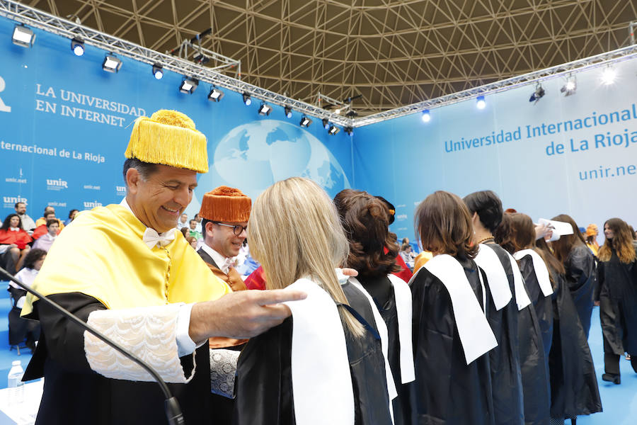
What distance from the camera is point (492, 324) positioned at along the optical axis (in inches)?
106

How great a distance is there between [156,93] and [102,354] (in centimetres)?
1028

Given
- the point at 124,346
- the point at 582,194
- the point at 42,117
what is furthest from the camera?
the point at 582,194

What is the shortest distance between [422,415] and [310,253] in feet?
5.14

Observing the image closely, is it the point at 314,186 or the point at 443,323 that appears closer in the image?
the point at 314,186

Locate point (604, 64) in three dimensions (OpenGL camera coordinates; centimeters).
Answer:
(715, 370, -1067)

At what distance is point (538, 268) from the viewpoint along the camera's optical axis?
3.39 m

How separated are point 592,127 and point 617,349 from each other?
8.48 meters

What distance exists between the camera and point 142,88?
386 inches

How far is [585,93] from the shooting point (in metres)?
11.4

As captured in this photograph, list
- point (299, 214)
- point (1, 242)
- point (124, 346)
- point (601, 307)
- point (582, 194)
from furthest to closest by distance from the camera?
point (582, 194) → point (1, 242) → point (601, 307) → point (299, 214) → point (124, 346)

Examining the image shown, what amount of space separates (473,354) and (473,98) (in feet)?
39.8

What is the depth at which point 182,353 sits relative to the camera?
33.0 inches

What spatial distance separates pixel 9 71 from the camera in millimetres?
7867

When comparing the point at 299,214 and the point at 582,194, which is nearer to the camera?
the point at 299,214

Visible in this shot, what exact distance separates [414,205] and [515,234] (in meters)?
10.7

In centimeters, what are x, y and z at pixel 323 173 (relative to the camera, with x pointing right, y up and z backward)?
(15, 128, -1419)

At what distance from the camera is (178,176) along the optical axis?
4.44ft

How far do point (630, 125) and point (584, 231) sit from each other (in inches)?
117

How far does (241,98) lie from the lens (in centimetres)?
1195

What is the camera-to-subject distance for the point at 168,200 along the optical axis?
4.48 ft

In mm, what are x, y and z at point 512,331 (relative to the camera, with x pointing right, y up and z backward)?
(1276, -783, -2807)

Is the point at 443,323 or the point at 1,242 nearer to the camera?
the point at 443,323
